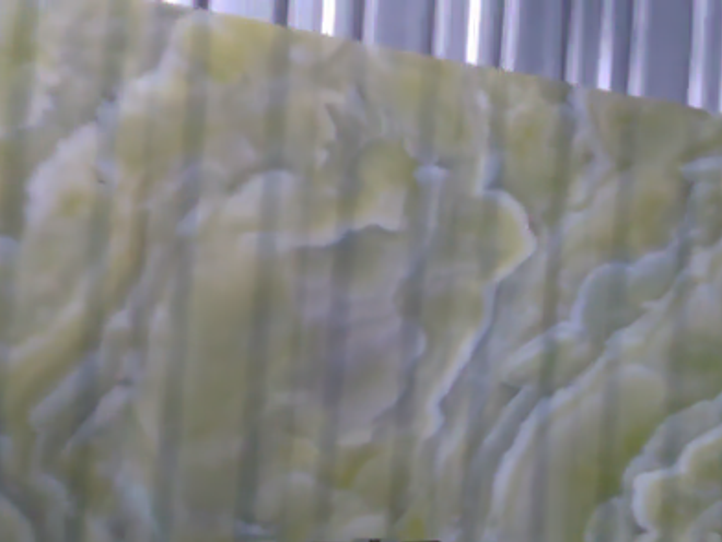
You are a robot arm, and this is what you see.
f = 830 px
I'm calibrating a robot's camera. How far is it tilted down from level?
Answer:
77 degrees.
